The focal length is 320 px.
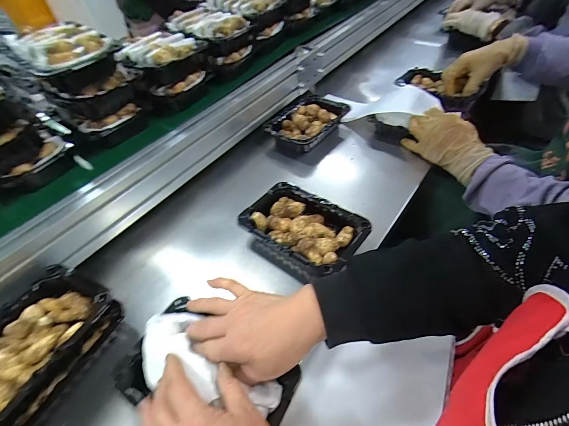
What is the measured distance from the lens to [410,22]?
1249mm

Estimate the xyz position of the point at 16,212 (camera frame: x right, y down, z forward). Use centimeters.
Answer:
(-40.3, 0.0, 47.5)

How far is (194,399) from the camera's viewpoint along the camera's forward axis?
277 mm

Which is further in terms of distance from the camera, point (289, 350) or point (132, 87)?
point (132, 87)

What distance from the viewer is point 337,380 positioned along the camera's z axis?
15.97 inches

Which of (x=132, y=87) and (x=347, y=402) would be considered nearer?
(x=347, y=402)

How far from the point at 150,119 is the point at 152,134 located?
0.026m

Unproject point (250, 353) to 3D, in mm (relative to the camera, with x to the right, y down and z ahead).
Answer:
(-35, 143, 321)

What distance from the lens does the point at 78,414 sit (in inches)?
15.02

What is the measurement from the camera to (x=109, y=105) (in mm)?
495

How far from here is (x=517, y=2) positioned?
0.978m

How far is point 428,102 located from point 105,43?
0.618m

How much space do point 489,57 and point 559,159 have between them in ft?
0.946

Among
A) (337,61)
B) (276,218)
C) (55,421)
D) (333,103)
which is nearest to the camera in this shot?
(55,421)

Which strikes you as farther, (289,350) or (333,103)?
(333,103)

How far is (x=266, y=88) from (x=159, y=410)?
2.048 feet

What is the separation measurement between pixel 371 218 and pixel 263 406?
0.345 metres

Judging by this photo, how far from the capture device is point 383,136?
2.282 ft

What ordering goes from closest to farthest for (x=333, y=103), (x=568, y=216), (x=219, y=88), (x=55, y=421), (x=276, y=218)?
1. (x=568, y=216)
2. (x=55, y=421)
3. (x=276, y=218)
4. (x=219, y=88)
5. (x=333, y=103)

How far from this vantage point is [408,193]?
1.937ft

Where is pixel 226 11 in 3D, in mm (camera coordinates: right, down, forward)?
(-122, -428, 667)

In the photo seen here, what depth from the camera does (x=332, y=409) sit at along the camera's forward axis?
0.382 meters

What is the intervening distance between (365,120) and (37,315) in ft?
2.188
